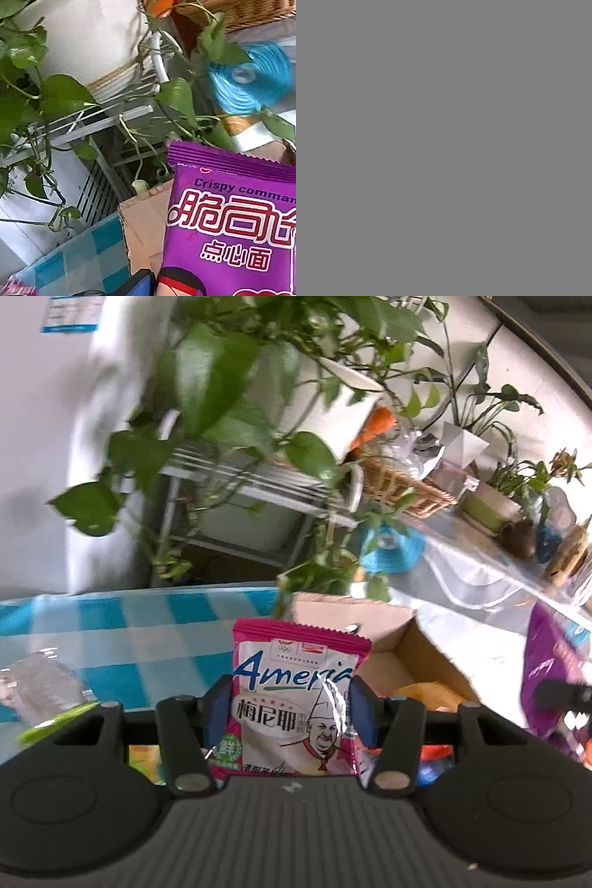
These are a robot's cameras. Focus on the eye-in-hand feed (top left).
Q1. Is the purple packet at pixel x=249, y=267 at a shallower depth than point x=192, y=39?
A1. Yep

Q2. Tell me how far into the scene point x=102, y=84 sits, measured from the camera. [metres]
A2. 0.43 metres

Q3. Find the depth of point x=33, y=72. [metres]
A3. 0.37 metres

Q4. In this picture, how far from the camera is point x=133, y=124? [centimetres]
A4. 40 centimetres

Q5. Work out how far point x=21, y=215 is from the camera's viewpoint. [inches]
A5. 22 inches

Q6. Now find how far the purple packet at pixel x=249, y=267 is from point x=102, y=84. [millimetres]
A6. 349 millimetres

